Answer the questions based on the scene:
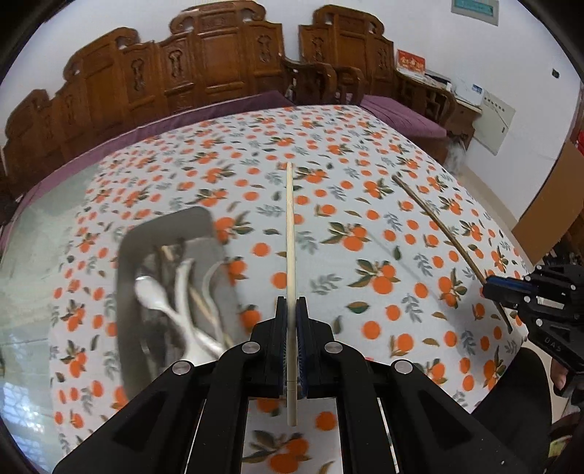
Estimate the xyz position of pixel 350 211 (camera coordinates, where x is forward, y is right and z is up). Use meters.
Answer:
(0.319, 0.087, 0.054)

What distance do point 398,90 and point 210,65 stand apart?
121.0 cm

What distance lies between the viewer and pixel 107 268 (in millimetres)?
246

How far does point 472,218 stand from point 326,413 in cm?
42.0

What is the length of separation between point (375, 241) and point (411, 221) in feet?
0.284

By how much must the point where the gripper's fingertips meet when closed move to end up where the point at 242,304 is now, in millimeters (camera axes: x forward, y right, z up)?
(100, -52, -26)

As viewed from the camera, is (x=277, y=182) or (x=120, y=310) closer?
(x=120, y=310)

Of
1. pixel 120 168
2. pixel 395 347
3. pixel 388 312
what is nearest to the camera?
pixel 395 347

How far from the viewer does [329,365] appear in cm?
7.3

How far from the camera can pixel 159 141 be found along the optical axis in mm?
476

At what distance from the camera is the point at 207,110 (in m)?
0.888

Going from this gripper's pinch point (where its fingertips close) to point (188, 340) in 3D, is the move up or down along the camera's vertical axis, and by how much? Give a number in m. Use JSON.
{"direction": "down", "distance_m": 0.055}

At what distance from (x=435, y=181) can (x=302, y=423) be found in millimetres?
484

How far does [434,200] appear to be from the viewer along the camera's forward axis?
35.1 centimetres

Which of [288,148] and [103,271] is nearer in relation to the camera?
[103,271]

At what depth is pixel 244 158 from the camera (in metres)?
0.400

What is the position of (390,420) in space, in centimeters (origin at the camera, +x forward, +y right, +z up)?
(5.2, 3.3, -5.7)

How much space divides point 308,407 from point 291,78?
1267 millimetres

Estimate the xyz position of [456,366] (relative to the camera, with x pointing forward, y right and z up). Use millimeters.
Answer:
(181, 192, -138)

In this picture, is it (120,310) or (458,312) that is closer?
(120,310)

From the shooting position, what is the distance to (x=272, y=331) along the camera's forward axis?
3.58 inches

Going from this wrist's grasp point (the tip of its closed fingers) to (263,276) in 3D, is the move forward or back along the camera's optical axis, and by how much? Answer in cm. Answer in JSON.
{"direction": "forward", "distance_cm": 12.1}

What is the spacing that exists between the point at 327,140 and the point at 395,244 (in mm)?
297

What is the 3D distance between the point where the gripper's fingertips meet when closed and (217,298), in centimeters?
13.1

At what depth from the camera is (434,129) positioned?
86.7 cm

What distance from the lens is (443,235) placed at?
0.301m

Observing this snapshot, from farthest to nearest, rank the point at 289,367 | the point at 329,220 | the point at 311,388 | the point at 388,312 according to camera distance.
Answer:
1. the point at 329,220
2. the point at 388,312
3. the point at 289,367
4. the point at 311,388
